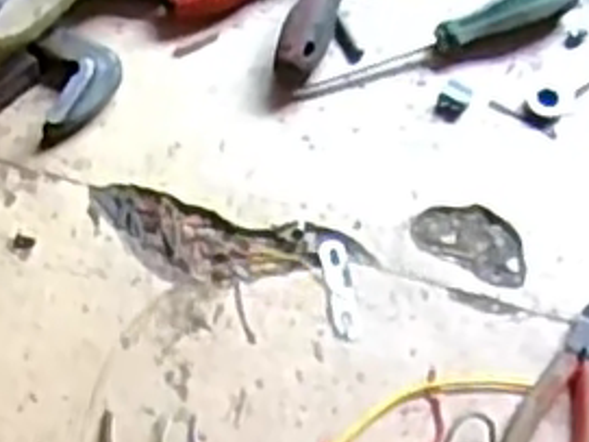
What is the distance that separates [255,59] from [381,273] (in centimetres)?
17.0

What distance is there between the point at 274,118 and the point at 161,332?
169mm

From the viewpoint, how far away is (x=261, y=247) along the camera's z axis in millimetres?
787

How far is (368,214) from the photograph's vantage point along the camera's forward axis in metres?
0.802

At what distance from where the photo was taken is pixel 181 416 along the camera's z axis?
0.722 m

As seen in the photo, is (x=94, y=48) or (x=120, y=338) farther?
(x=94, y=48)

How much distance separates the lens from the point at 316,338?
2.470ft

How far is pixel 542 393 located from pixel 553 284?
0.074 m

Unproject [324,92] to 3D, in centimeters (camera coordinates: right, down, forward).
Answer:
(1.9, -8.3, 83.9)

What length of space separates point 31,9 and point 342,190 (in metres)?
0.224

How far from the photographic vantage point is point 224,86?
83.3 cm

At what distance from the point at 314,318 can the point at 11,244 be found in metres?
0.190

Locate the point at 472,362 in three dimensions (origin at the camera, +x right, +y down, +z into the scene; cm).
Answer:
(10.1, 8.2, 75.2)

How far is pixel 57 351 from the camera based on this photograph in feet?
2.410

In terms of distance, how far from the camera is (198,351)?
2.434 feet

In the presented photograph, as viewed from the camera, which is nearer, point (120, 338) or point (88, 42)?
point (120, 338)

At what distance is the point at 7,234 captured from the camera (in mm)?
766

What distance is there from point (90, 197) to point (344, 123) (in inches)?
6.76

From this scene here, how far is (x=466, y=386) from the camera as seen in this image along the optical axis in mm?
743

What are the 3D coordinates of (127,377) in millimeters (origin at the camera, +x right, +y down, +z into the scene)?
(-97, 92, 730)
